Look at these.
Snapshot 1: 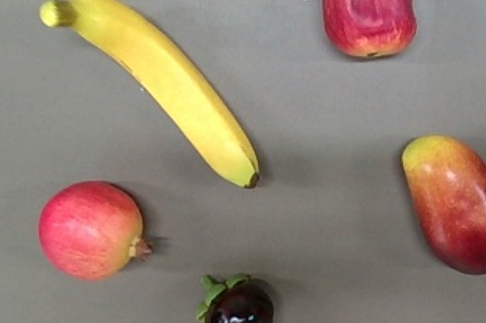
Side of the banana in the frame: left.
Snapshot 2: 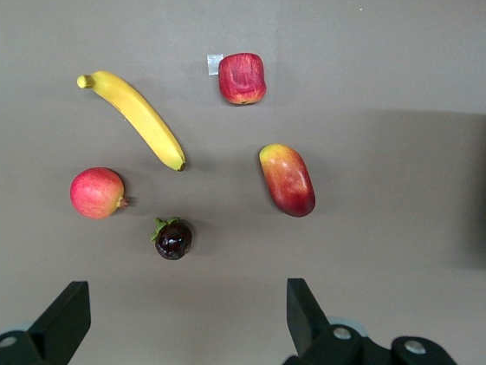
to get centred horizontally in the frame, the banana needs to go right.
